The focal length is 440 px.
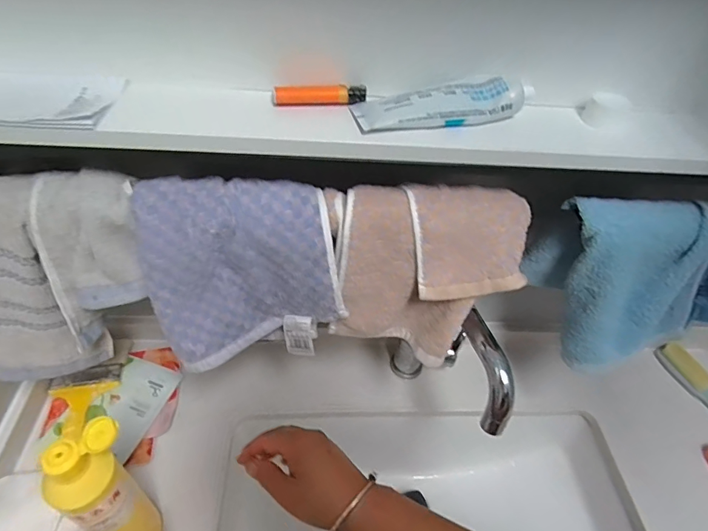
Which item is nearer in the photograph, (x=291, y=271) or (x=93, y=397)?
(x=291, y=271)

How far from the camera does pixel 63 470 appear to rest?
323 mm

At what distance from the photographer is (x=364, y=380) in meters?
0.668

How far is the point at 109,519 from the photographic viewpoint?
375mm

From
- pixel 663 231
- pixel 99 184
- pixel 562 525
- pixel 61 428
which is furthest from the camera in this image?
pixel 562 525

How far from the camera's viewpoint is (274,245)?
38.8cm

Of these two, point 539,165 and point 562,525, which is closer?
point 539,165

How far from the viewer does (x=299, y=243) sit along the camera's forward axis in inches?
15.20

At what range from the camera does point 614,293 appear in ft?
1.456

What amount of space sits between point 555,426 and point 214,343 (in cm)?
51.7

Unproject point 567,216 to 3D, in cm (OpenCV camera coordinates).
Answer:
(21.0, -4.9, 43.9)

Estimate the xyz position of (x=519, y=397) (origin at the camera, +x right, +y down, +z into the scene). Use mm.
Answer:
(267, 214, 716)

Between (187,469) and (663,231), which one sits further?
(187,469)

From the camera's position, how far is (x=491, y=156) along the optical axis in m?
0.363

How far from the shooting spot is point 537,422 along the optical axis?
0.676m

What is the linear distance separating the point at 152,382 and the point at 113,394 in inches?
2.00

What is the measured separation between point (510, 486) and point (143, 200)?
0.667 metres

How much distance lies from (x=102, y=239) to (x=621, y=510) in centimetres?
69.6

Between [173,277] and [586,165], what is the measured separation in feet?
1.206

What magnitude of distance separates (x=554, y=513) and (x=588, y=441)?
0.398 feet

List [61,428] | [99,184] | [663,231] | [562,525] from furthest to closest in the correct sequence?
[562,525]
[61,428]
[663,231]
[99,184]

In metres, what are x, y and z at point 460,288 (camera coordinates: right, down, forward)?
(0.098, 0.021, 0.407)

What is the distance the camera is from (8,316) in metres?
0.407
